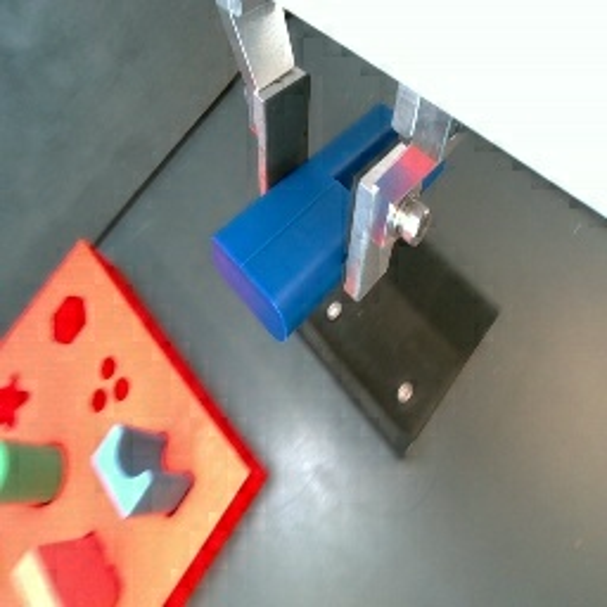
Report the depth value at the spot at pixel (x=589, y=188).
Answer: 62 mm
Now determine: the spot at pixel (x=250, y=212) or the spot at pixel (x=458, y=534), which is farther from the camera?
Answer: the spot at pixel (x=458, y=534)
What's the range from the camera to the spot at pixel (x=373, y=231)?
Answer: 114 mm
